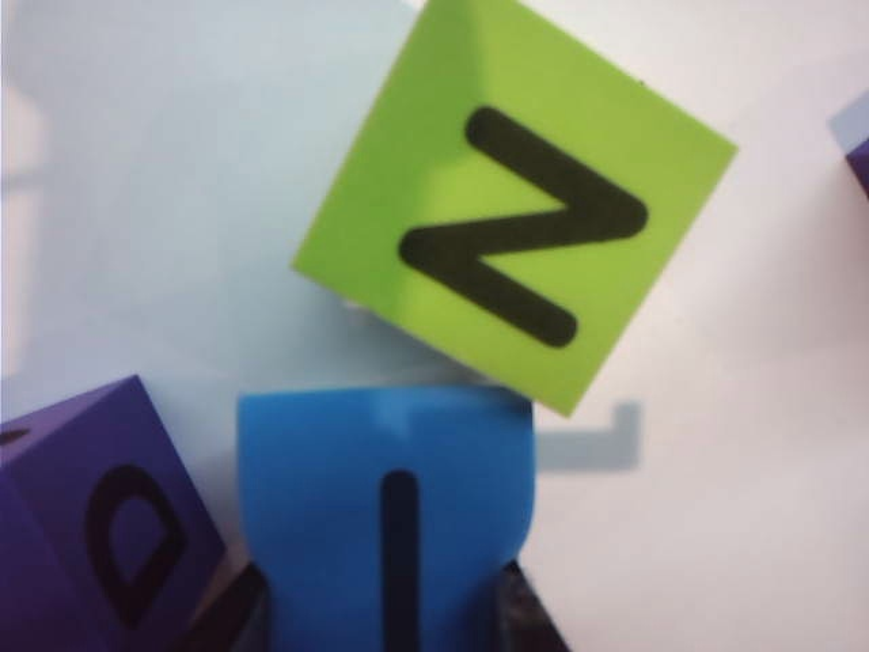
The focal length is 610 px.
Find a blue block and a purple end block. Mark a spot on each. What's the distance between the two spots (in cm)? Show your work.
Blue block: at (387, 499), depth ~ 10.0 cm
Purple end block: at (113, 546), depth ~ 11.1 cm
Difference across the image ~ 5.1 cm
Depth difference = 11.1 - 10.0 = 1.1 cm
Straight-line distance = sqrt(difference across the image**2 + depth difference**2) = sqrt(5.1**2 + 1.1**2) = 5.2 cm
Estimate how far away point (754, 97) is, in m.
0.14
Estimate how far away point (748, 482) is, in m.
0.16
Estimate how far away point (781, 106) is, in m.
0.14
